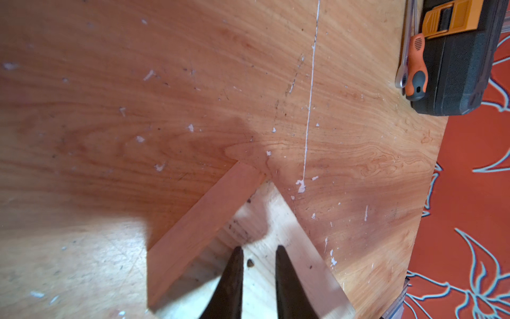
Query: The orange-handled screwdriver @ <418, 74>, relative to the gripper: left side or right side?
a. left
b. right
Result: b.
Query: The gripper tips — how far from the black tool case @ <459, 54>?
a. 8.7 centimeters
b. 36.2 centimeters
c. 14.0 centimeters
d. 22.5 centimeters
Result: b.
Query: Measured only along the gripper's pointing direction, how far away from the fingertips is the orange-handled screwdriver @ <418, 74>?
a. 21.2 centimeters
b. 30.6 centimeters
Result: a.
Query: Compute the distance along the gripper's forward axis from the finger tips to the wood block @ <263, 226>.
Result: 1.0 centimeters
